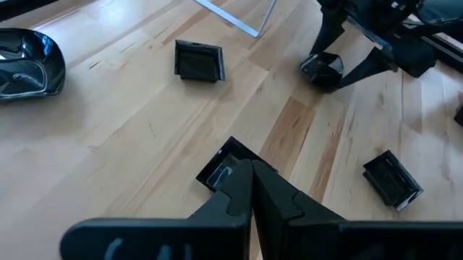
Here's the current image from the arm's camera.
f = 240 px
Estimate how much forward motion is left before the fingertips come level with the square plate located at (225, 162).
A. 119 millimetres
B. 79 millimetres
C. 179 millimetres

A. 119 millimetres

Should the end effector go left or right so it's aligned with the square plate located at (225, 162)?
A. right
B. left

B. left

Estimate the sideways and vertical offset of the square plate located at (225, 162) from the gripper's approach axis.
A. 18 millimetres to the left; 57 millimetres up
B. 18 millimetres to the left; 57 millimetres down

B. 18 millimetres to the left; 57 millimetres down

